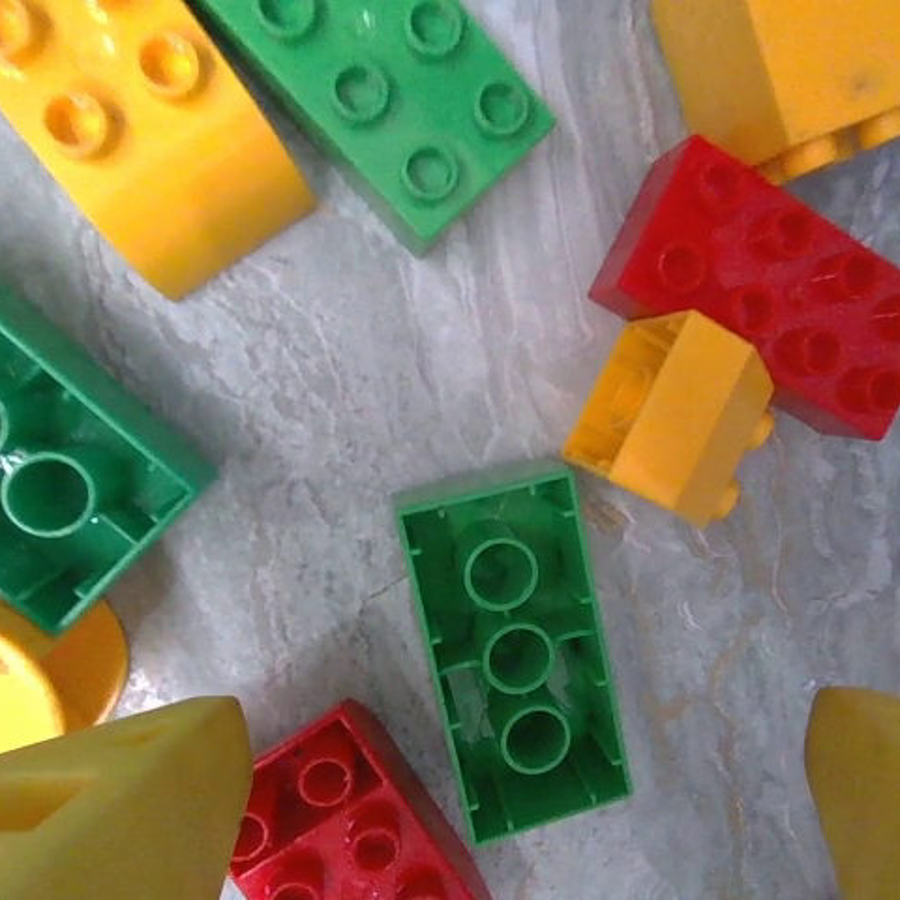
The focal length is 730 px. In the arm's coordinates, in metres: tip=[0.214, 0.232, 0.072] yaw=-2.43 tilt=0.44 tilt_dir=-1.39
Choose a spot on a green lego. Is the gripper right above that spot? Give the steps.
Green lego: at (514, 647)
Spot straight below the gripper: (476, 634)
Error right in the picture ~ 0.008 m
Error up in the picture ~ -0.006 m
Picture right, in the arm's axes = (cos(yaw), sin(yaw)) = (cos(-2.43), sin(-2.43)) = (-0.757, -0.653)
Picture up, in the arm's axes = (-sin(yaw), cos(yaw)) = (0.653, -0.757)
Move = error right * picture right + error up * picture up = 0.008 * (-0.757, -0.653) + (-0.006) * (0.653, -0.757) = (-0.010, -0.001) m
Target = tip + move = (0.214, 0.232) + (-0.010, -0.001) = (0.204, 0.231) m
Distance to move = sqrt((-0.010)**2 + (-0.001)**2) = 0.010 m
Lined up (within 0.02 m)? 0.010 < 0.02, so yes
